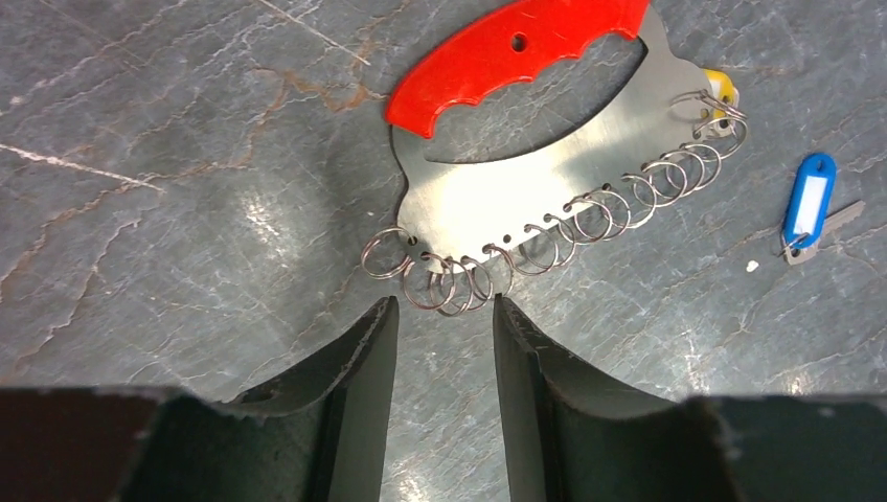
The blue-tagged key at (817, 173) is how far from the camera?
about 8.9 inches
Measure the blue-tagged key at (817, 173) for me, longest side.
about 1.9 inches
